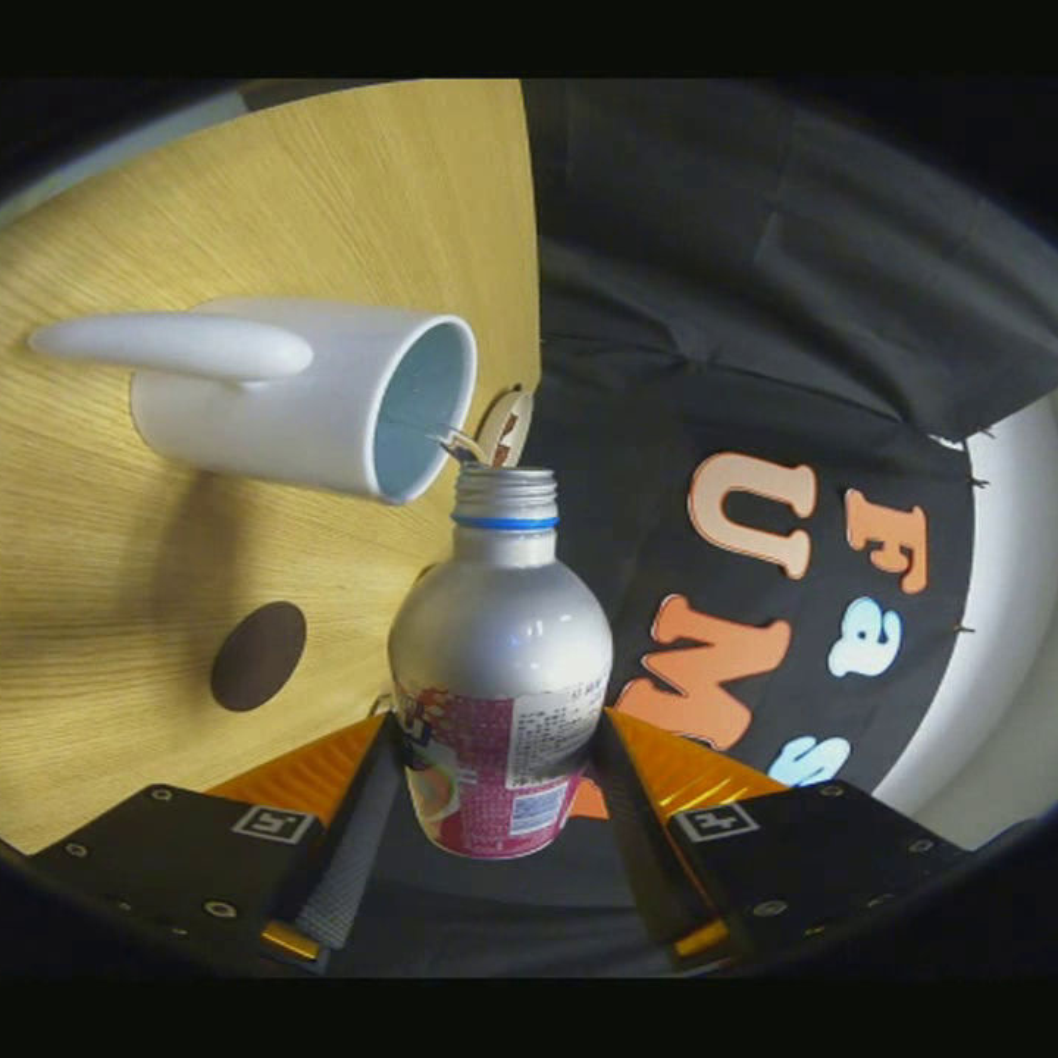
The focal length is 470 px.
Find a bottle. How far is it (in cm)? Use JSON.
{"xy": [501, 648], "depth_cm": 10.6}
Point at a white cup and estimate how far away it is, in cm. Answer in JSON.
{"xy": [299, 391], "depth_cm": 9.1}
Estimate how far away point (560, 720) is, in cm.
11.1
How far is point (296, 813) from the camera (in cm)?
7.4
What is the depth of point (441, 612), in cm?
11.2
